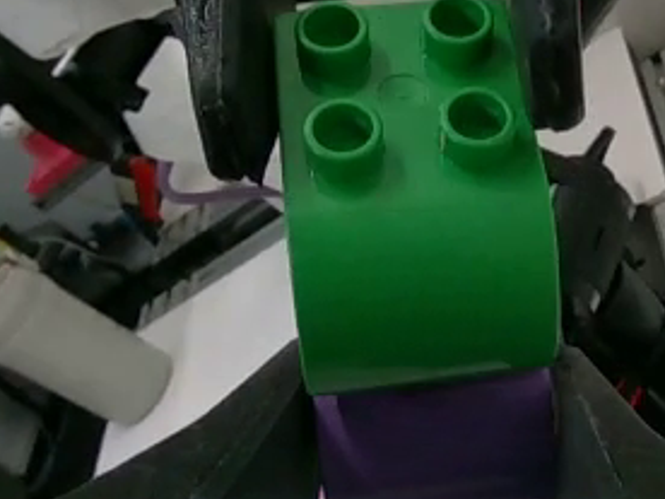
**Any idea how wide the green lego at pixel x=422, y=251 is (cm)? Format: JSON**
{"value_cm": 3.0}

**Report the longest visible dimension of the green lego at pixel x=422, y=251. In cm, please. Format: JSON**
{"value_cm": 5.0}

**What's the z-distance of the purple lego at pixel x=444, y=456 from the camera (cm)? Format: JSON**
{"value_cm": 12.9}

**The green lego at pixel x=422, y=251 — depth (cm)? Format: JSON**
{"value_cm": 10.9}

